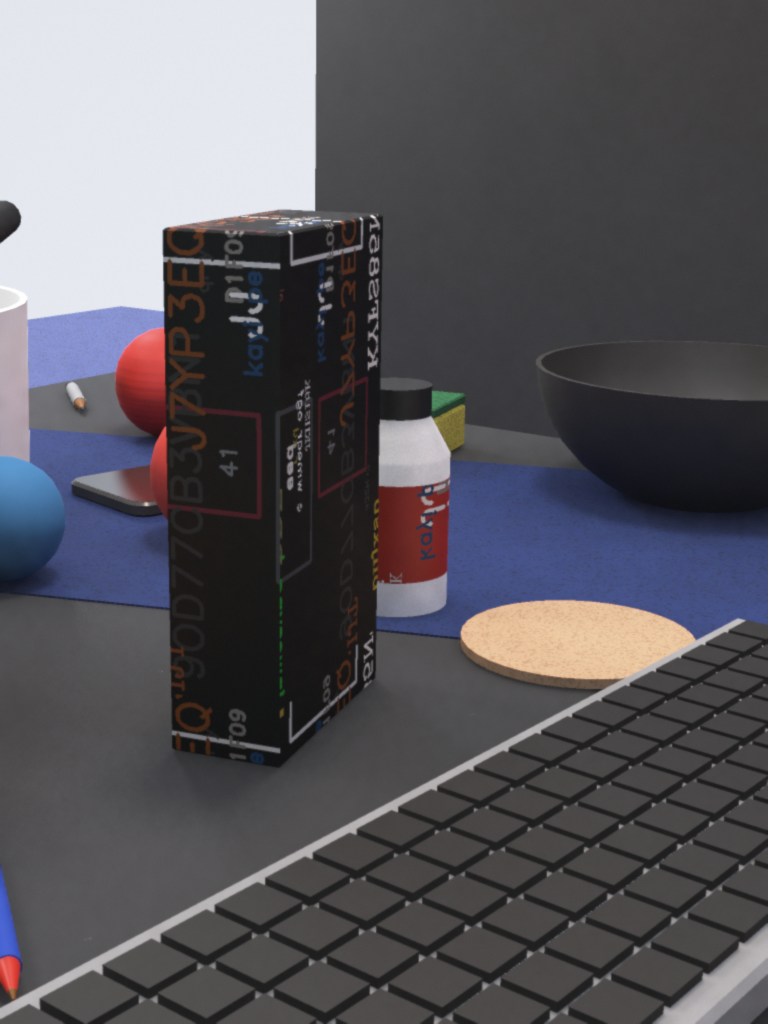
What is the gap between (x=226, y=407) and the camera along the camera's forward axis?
0.509 metres

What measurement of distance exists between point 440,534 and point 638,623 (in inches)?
3.63

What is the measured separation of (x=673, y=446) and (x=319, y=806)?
0.371 metres

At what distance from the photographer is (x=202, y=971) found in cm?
37.9

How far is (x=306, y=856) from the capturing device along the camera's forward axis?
442 mm

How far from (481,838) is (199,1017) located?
0.114m

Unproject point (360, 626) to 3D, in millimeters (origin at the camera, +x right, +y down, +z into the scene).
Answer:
(-9, 43, 594)

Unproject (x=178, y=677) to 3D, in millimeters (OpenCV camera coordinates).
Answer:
(-70, 56, 540)

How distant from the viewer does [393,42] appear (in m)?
1.373

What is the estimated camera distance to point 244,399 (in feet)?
1.660

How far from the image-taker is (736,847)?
0.445 m

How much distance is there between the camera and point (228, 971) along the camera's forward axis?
38.1cm

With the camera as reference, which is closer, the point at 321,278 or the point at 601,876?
the point at 601,876

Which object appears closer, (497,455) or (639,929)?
(639,929)

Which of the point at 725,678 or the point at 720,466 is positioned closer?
the point at 725,678

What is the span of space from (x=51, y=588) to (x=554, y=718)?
273 millimetres

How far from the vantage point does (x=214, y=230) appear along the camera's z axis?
496 mm

